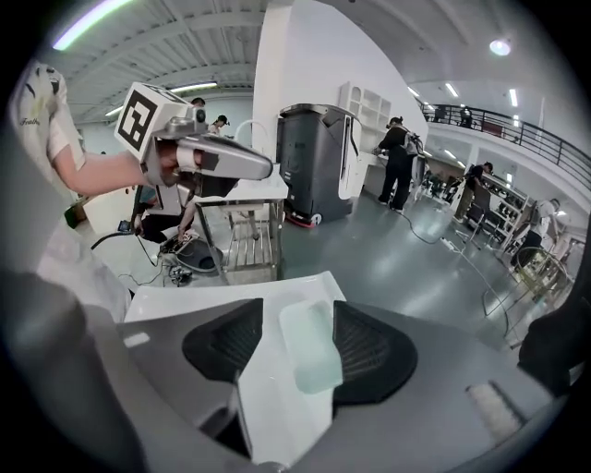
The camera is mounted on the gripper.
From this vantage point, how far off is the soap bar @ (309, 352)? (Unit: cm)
about 15.5 cm
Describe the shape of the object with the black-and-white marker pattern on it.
It is shaped like a cube.
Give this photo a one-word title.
Workshop
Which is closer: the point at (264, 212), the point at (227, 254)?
the point at (227, 254)
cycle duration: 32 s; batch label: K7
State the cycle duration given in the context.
32 s
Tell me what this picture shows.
A fisheye view from a gripper shows its dark jaws around a pale green, rounded block on a white surface, with several people working in a large indoor space behind.
